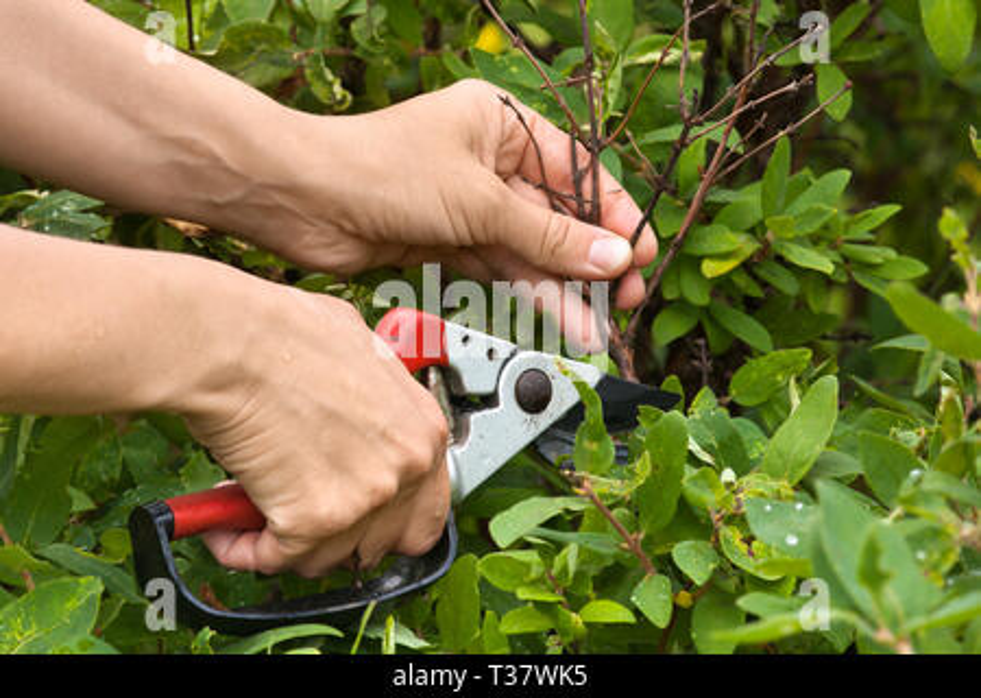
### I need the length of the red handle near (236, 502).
It's 12.2 cm long.

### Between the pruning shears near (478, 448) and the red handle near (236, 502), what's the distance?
My estimate is 9.3 cm.

